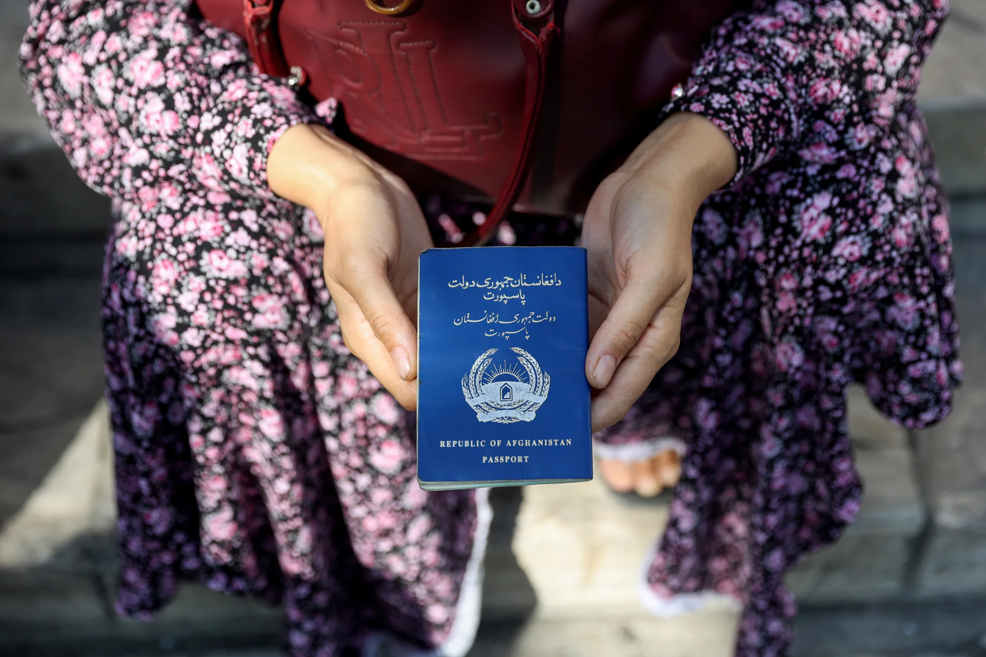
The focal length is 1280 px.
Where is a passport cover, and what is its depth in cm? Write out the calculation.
Location: (502, 366)
Opposite edges: (502, 485), (504, 246)
Span in the image = √((504 − 502)² + (485 − 246)²) = 239 px
True span ≈ 12.3 cm
Distance from the camera = focal length × true span / span in the image = 1280 × 12.3 / 239 = 65.9 cm
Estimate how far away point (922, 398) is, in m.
0.81
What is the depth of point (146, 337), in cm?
77.2
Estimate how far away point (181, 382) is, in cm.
78.1
